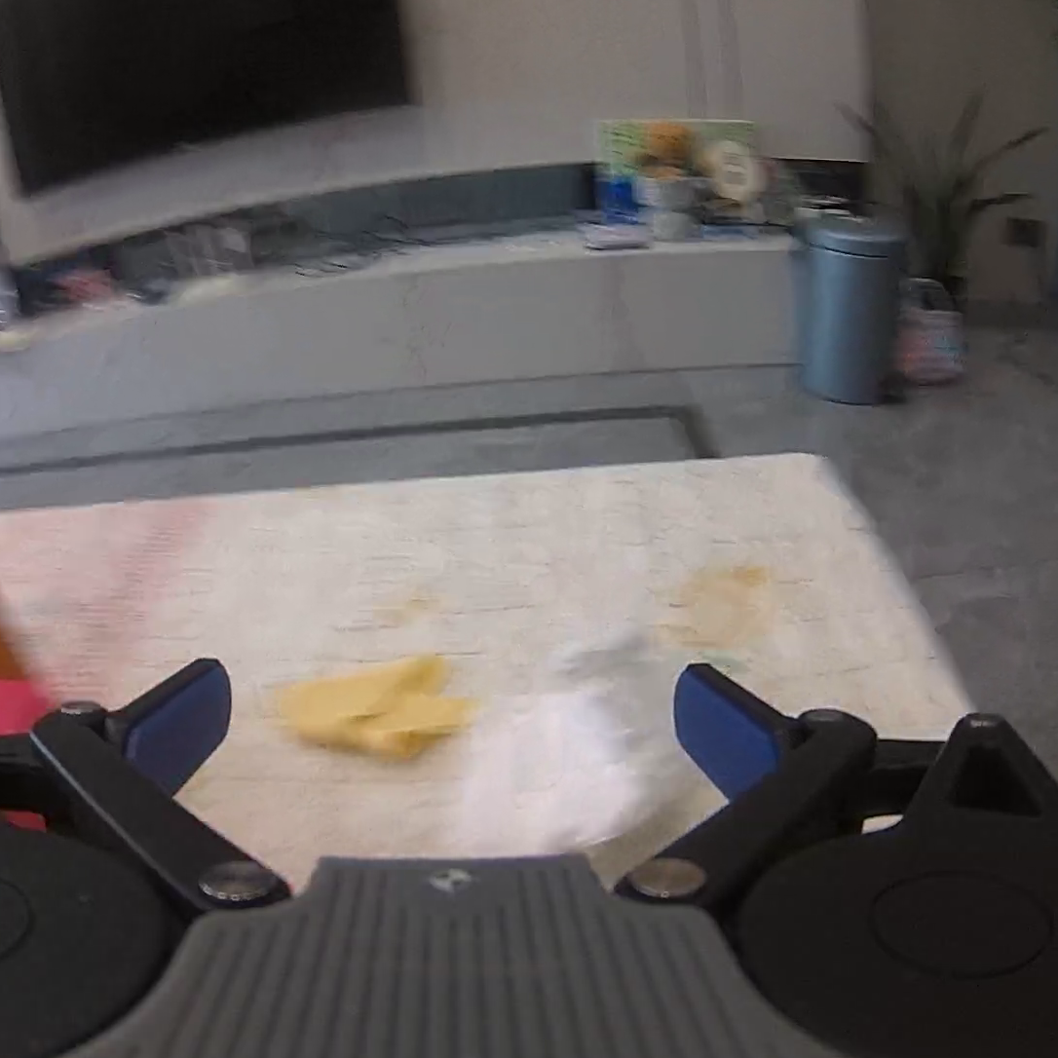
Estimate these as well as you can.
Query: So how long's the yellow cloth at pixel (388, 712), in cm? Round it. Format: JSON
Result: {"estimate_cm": 9}
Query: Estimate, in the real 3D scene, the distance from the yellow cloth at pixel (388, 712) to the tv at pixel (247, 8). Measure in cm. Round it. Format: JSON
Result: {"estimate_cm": 168}
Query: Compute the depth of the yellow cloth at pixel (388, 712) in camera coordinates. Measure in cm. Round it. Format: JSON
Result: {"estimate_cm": 39}
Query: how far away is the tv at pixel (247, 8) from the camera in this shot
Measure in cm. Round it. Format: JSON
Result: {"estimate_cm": 139}
